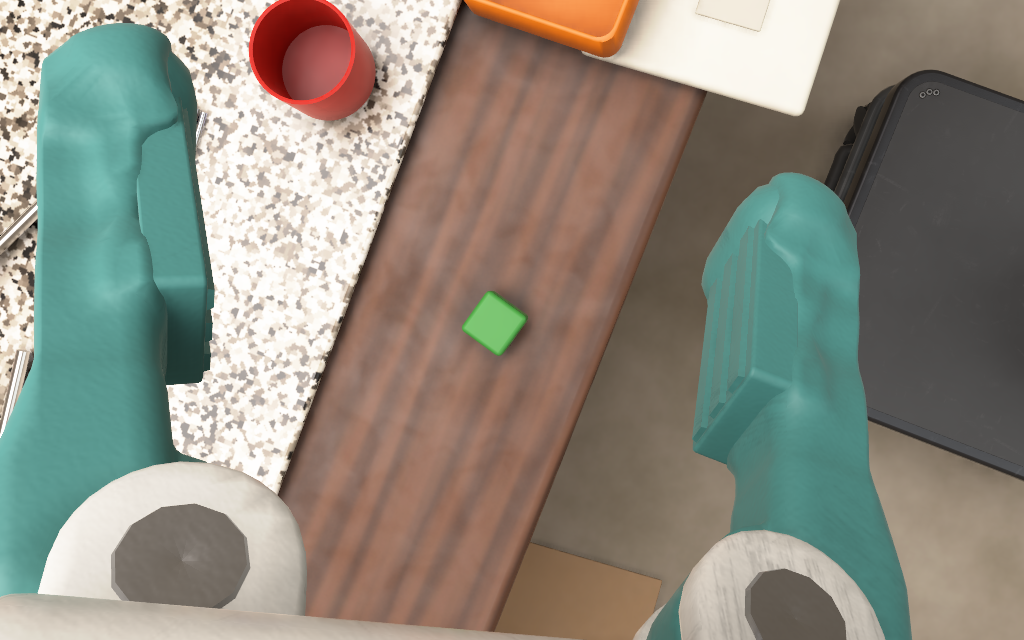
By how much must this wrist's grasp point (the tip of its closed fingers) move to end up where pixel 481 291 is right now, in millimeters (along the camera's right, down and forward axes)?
(-14, 3, 427)

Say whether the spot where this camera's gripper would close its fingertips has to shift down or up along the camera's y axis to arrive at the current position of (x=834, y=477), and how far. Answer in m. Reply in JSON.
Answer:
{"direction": "down", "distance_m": 0.037}

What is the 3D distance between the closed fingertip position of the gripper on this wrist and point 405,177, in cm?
43.8

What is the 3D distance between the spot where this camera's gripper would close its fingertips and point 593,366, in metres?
0.432

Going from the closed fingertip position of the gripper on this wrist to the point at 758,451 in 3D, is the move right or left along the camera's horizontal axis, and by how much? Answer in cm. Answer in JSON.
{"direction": "right", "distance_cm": 3.3}

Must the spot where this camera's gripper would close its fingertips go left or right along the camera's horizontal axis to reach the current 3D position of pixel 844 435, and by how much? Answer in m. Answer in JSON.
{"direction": "right", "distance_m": 0.041}

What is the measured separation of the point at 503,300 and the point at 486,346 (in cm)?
3.0

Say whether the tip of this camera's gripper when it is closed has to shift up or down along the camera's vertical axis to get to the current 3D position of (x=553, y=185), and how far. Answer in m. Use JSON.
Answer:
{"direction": "up", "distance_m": 0.062}

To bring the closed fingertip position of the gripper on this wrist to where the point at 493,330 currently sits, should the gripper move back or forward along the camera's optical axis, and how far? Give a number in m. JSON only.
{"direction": "forward", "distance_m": 0.406}

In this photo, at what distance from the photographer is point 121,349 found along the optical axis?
3.01 inches

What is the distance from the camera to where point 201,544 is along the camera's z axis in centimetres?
6.4

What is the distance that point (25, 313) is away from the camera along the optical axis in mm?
558

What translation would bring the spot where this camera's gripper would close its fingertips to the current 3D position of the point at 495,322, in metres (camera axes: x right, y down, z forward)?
(-0.005, 0.023, 0.405)

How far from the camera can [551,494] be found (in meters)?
1.296

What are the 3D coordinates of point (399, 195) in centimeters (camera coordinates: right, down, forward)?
(-7.1, -7.8, 55.0)

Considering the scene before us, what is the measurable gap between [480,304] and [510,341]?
2.9cm

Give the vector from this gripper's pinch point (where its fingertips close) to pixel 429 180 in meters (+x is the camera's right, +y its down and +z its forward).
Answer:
(-0.047, -0.066, 0.427)

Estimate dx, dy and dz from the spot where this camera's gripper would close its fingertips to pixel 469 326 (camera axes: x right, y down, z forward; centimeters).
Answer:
(-2.1, 2.5, 40.7)

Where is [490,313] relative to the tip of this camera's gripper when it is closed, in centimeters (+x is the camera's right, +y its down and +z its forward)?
(-0.8, 1.7, 40.5)

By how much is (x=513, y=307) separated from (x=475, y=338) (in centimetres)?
3.0
